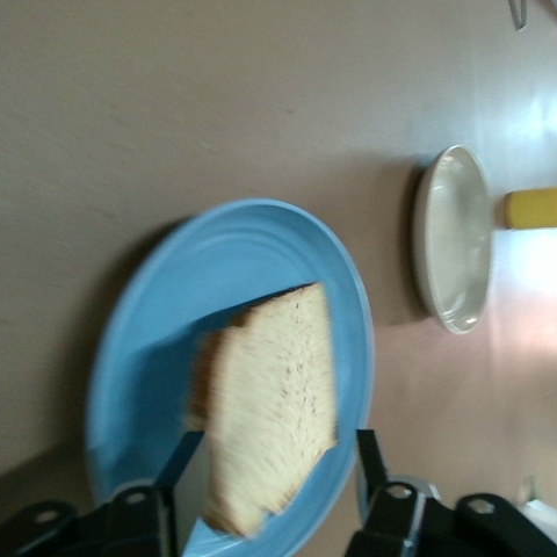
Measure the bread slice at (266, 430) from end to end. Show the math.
Physical size ≈ 9.3 cm
Edges: (254, 305), (274, 513)
Size in pixels = √((274 - 254)² + (513 - 305)²) = 209 px
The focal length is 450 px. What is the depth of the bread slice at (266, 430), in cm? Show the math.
Distance from the camera = focal length × physical size / size in pixels = 450 × 9.3 / 209 = 20.0 cm
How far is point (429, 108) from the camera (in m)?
0.476
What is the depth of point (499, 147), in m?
0.691
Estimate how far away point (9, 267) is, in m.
0.165
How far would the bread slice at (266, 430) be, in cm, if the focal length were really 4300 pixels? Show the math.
Distance from the camera = focal length × physical size / size in pixels = 4300 × 9.3 / 209 = 191.3 cm
